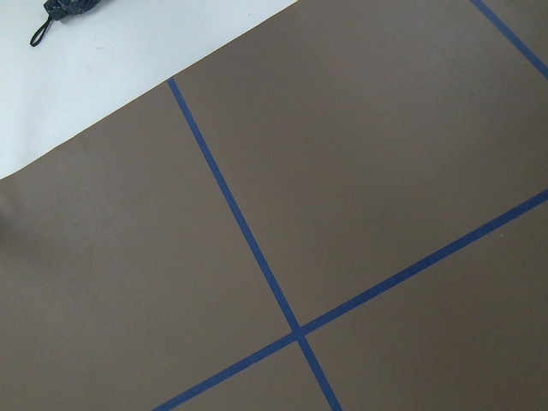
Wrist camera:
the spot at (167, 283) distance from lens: 0.494 m
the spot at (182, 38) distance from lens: 0.730 m
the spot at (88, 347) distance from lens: 0.493 m
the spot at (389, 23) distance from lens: 0.527 m
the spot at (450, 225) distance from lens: 0.440 m
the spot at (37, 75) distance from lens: 0.785 m
